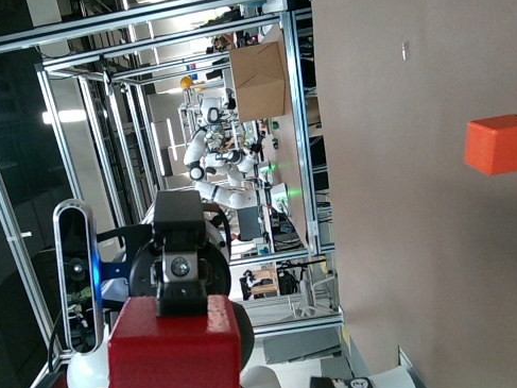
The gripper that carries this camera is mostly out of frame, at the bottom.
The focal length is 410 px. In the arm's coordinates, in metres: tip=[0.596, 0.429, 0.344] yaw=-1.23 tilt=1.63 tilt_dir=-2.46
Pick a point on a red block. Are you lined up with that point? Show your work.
Red block: at (174, 366)
Spot straight below the gripper: right of the picture
Offset right in the picture ≈ 0.004 m
Offset up in the picture ≈ -0.016 m
Picture right, in the arm's axes = (cos(yaw), sin(yaw)) = (cos(-1.23), sin(-1.23)) = (0.334, -0.942)
Picture up, in the arm's axes = (-sin(yaw), cos(yaw)) = (0.942, 0.334)
Move = offset right × picture right + offset up × picture up = 0.004 × (0.334, -0.942) + (-0.016) × (0.942, 0.334) = (-0.014, -0.009) m
Goal = tip + move = (0.596, 0.429) + (-0.014, -0.009) = (0.582, 0.420) m
Length of the move = √((-0.014)² + (-0.009)²) = 0.017 m
Lined up (within 0.02 m)? 0.017 < 0.02, so yes
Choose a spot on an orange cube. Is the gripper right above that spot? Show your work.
Orange cube: at (502, 142)
Spot straight below the gripper: right of the picture
Offset right in the picture ≈ 0.032 m, after correcting for the viewing angle (in raw pixels, the point is left of the landing spot)
Offset up in the picture ≈ -0.290 m
Picture right, in the arm's axes = (cos(yaw), sin(yaw)) = (cos(-1.23), sin(-1.23)) = (0.334, -0.942)
Picture up, in the arm's axes = (-sin(yaw), cos(yaw)) = (0.942, 0.334)
Move = offset right × picture right + offset up × picture up = 0.032 × (0.334, -0.942) + (-0.290) × (0.942, 0.334) = (-0.262, -0.127) m
Goal = tip + move = (0.596, 0.429) + (-0.262, -0.127) = (0.334, 0.302) m
Length of the move = √((-0.262)² + (-0.127)²) = 0.291 m
Lined up (within 0.02 m)? 0.291 ≥ 0.02, so no
